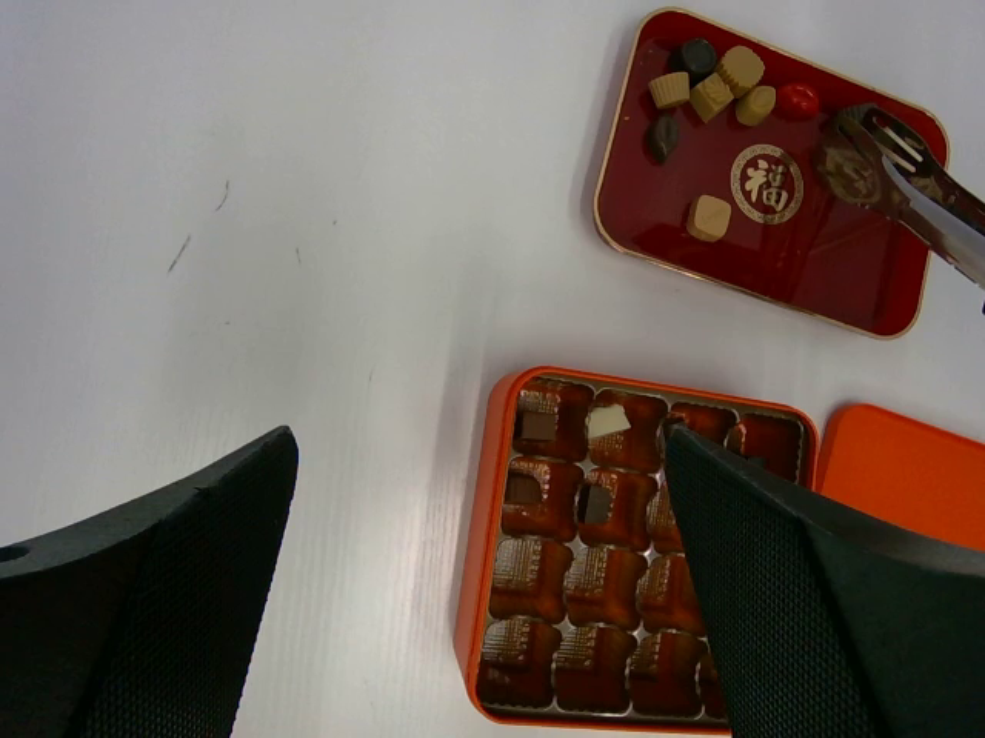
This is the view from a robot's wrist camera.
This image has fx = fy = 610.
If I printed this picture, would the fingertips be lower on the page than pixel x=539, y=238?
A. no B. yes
B
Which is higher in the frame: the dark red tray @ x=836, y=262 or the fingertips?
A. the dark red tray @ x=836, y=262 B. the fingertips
A
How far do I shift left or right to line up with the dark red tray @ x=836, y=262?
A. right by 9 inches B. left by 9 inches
A
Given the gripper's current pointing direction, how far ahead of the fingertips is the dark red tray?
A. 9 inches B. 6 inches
A
